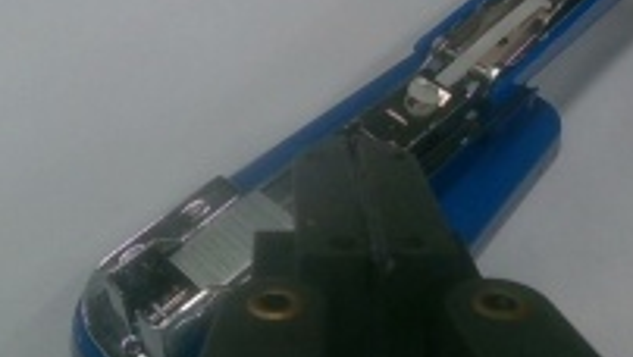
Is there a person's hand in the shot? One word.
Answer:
No
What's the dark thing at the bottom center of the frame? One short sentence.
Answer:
It looks like the robot's black gripper.
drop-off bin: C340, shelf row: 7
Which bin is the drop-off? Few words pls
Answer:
Bin C340
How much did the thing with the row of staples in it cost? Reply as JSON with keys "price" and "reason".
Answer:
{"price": null, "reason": "can't tell the price from the photo"}
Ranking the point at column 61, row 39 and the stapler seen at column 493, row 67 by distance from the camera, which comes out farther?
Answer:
point at column 61, row 39
